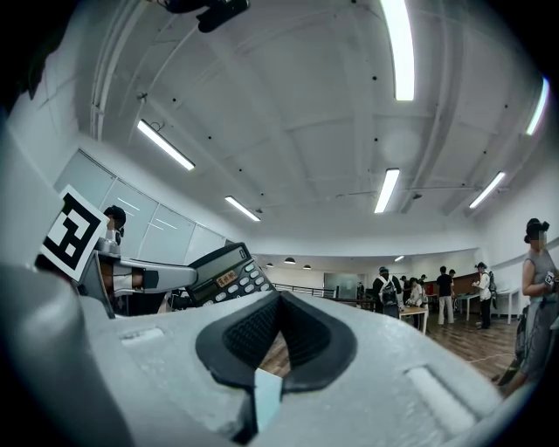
1. Distance of the calculator @ [223, 274] from the lens? Tell me briefly.
Depth: 0.19 m.
2. Say how far the point at [340, 249] is from the calculator @ [223, 274]. Tell me briefly.
About 3.87 m apart.
3. Could you work out the distance between the point at [299, 220] and the point at [178, 205]? Tell me briefly.
Straight line: 3.57 m.
4. Given the point at [299, 220] and the point at [368, 223], return the one closer to the camera. Answer in a sentence.
The closer one is the point at [368, 223].
5. Tell me: the point at [178, 205] or the point at [391, 211], which is nearer the camera? Answer in a sentence.
The point at [178, 205] is the nearer one.
